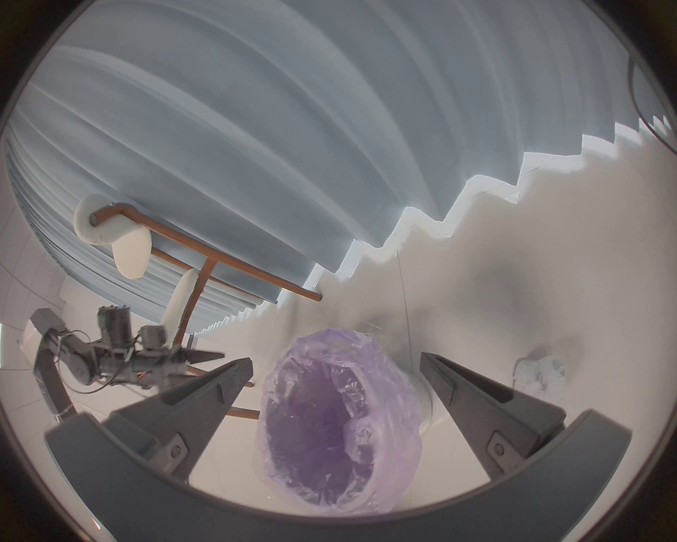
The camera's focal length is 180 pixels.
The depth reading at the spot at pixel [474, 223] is 38.1 centimeters.
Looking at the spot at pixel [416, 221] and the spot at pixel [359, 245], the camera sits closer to the spot at pixel [416, 221].
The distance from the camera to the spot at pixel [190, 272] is 41.9 centimeters.
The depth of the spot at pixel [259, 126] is 26.3 centimeters.
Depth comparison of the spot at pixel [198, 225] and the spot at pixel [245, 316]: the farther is the spot at pixel [245, 316].
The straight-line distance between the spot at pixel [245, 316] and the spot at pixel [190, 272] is 80.6 centimeters.
